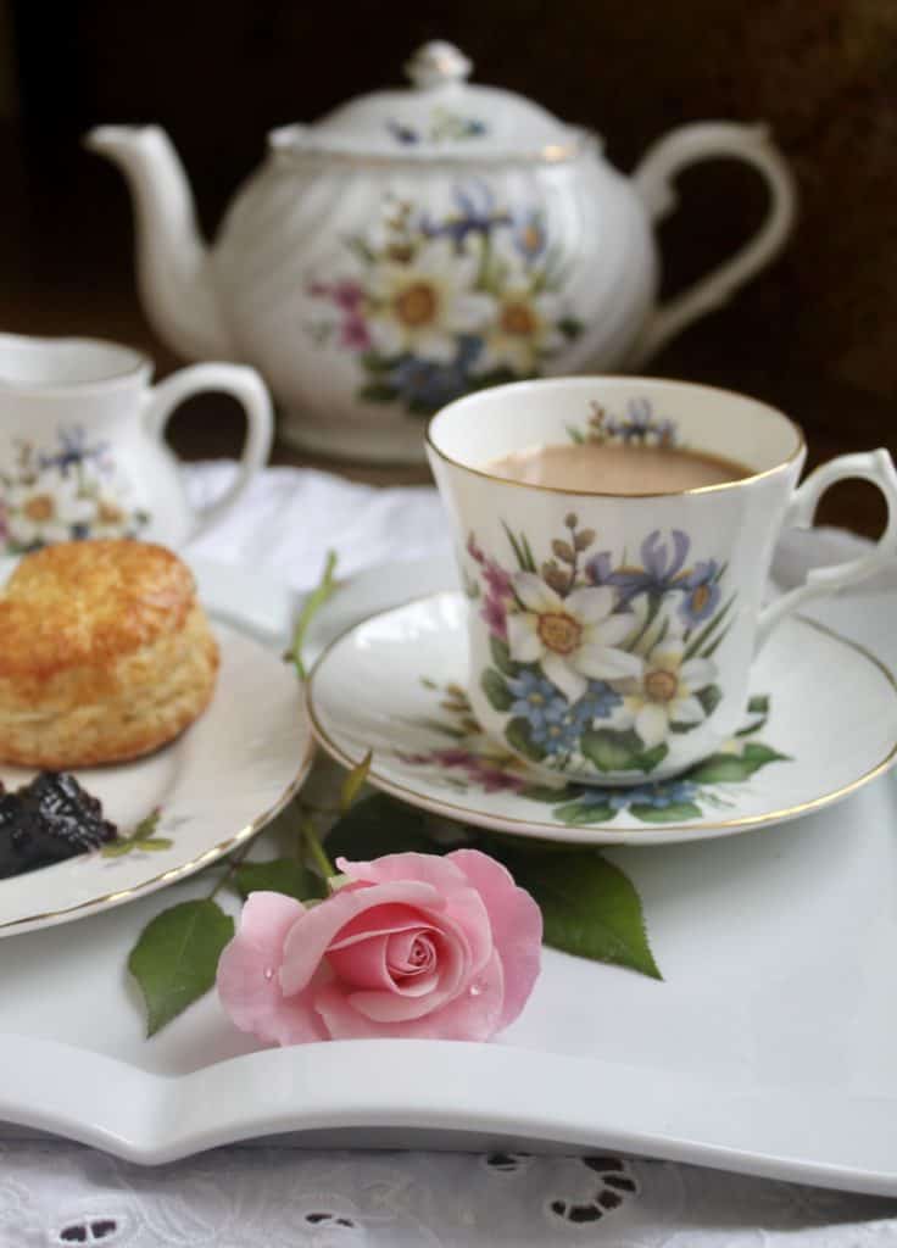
Comparing the teapot lid at <435, 120> with the pink rose at <385, 954>, the object at greater depth is the teapot lid.
The camera is separated from the teapot at <425, 251> by 29 inches.
The longest side of the teapot lid at <435, 120> is approximately 4 inches.
When sizing up the pink rose at <385, 954> and the teapot at <425, 251>, the larger one is the teapot.
